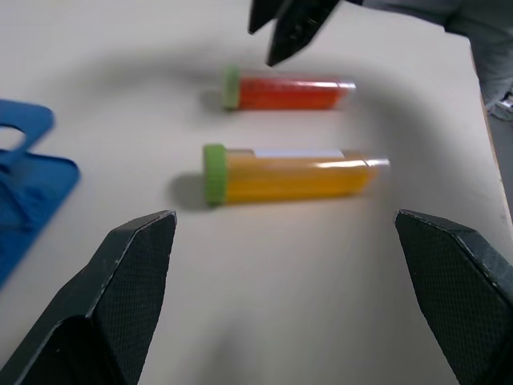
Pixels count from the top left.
Q1. I'd like to know the width of the yellow test tube @ [248, 176].
A1. ~0.031 m

Q2. Estimate how far from the lens the yellow test tube @ [248, 176] is.
A2. ~0.179 m

